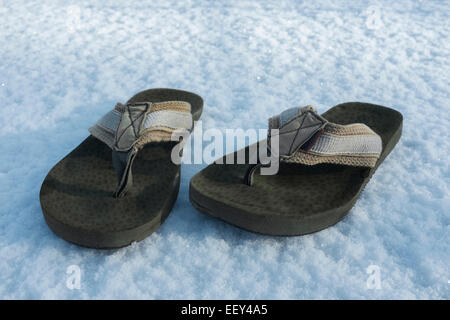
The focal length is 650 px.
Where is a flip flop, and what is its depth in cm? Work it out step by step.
Location: (301, 172)
Edge pixels: (203, 212), (401, 122)
Size in the image = √((401 - 203)² + (212 - 122)²) = 217 px
True size ≈ 22.2 cm
Distance from the camera = focal length · true size / size in the image = 650 · 22.2 / 217 = 66.5 cm
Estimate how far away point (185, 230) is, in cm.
63.5
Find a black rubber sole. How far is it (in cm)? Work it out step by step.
Location: (301, 201)
Edge pixels: (205, 213), (399, 137)
Size in the image = √((399 - 205)² + (213 - 137)²) = 208 px
True size ≈ 20.1 cm
Distance from the camera = focal length · true size / size in the image = 650 · 20.1 / 208 = 62.8 cm
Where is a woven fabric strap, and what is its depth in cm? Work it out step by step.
Location: (323, 140)
Edge pixels: (269, 130), (381, 150)
Size in the image = √((381 - 269)² + (150 - 130)²) = 114 px
True size ≈ 11.7 cm
Distance from the camera = focal length · true size / size in the image = 650 · 11.7 / 114 = 66.7 cm
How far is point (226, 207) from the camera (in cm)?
61.4
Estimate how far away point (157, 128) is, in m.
0.692
